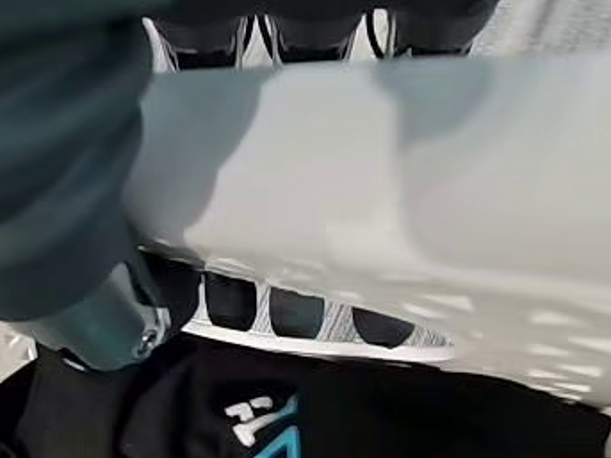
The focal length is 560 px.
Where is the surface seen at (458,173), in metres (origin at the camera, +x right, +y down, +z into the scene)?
(0.019, -0.007, 0.075)

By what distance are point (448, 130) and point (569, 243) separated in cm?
2.0

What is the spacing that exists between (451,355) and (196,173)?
6.7cm

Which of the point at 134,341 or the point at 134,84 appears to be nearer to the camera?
the point at 134,84

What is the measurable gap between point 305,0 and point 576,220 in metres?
0.04

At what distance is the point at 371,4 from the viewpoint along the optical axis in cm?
7.1

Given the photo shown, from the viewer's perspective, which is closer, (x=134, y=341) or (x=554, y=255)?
(x=554, y=255)

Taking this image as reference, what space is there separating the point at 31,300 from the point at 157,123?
0.03m

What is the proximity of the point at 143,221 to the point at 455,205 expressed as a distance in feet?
0.14

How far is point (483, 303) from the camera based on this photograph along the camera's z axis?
0.283 feet

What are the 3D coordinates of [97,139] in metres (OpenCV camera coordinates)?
(-0.023, -0.010, 0.063)

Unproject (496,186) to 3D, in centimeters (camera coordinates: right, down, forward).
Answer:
(2.4, -0.5, 7.4)

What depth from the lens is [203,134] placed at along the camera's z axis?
76 mm

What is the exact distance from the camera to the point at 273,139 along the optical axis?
75mm

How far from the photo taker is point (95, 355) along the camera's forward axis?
10.1 centimetres

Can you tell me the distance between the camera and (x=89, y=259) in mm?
79

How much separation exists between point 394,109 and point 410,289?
0.03 meters

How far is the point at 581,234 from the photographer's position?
0.238 ft

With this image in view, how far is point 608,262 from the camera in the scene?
0.238 feet

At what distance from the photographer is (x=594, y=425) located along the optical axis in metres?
0.13

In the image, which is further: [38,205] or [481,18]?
[481,18]
